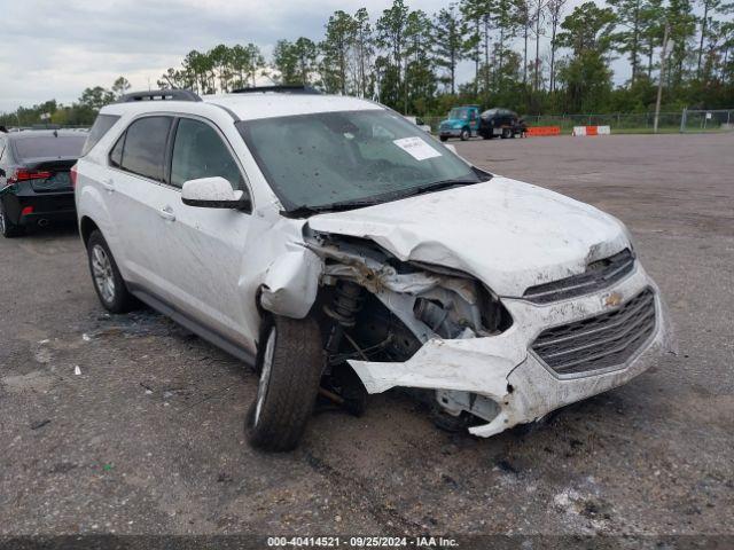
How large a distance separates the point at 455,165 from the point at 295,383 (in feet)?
7.12

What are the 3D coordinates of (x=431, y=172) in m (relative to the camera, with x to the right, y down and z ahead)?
(0.42, -0.67, 4.25)

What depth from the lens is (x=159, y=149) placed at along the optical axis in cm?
466

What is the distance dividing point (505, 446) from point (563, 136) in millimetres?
44921

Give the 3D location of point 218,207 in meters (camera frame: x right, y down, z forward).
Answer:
(-0.84, -0.38, 3.68)

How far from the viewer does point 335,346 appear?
3426mm

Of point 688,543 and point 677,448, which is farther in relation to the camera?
point 677,448

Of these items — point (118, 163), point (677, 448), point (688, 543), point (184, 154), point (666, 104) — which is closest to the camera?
point (688, 543)

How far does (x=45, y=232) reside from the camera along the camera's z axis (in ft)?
33.8

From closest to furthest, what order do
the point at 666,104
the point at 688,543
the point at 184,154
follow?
the point at 688,543
the point at 184,154
the point at 666,104

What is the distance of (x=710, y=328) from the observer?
479 cm

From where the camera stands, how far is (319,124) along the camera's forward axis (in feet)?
13.9

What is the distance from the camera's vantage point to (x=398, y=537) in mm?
2668

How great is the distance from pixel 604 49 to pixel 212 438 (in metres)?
77.4

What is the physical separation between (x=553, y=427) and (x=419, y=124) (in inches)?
113

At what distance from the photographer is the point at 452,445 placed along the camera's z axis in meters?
3.34

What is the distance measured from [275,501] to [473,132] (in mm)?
38493

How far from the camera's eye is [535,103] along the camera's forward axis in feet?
223

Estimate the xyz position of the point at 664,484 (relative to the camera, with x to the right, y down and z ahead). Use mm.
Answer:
(1345, 946, 2938)

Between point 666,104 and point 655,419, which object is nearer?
point 655,419

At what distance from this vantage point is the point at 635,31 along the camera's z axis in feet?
236

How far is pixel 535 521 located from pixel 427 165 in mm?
2384

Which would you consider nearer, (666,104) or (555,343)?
(555,343)
